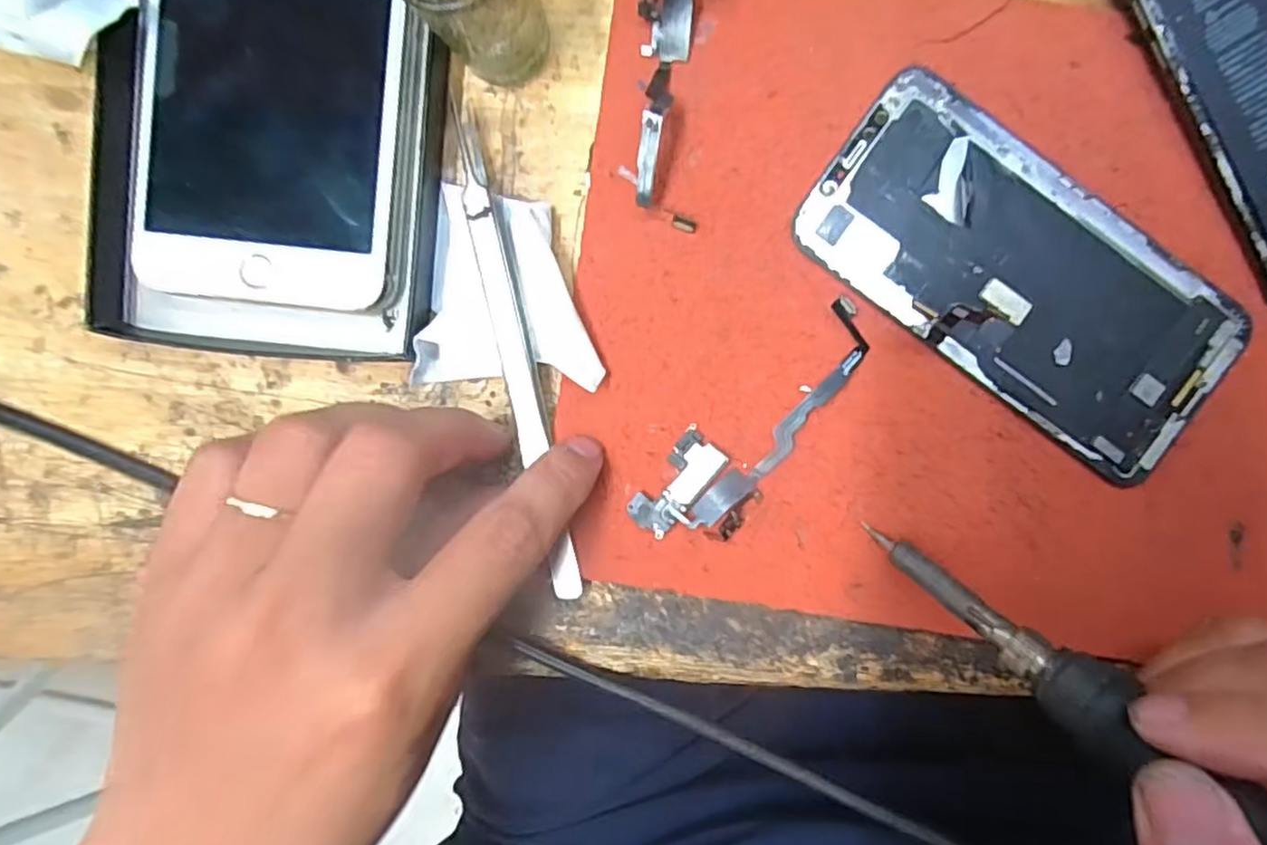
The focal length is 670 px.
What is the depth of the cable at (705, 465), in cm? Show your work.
Edge pixels: (850, 300), (661, 538)
Actual size ≈ 9.7 cm
Size in pixels = √((850 - 661)² + (538 - 300)²) = 304 px
Distance = focal length · actual size / size in pixels = 670 · 9.7 / 304 = 21.4 cm
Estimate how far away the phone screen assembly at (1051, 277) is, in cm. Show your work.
Edge pixels: (844, 143), (1196, 411)
Actual size ≈ 14.0 cm
Size in pixels = √((1196 - 844)² + (411 - 143)²) = 442 px
Distance = focal length · actual size / size in pixels = 670 · 14.0 / 442 = 21.2 cm
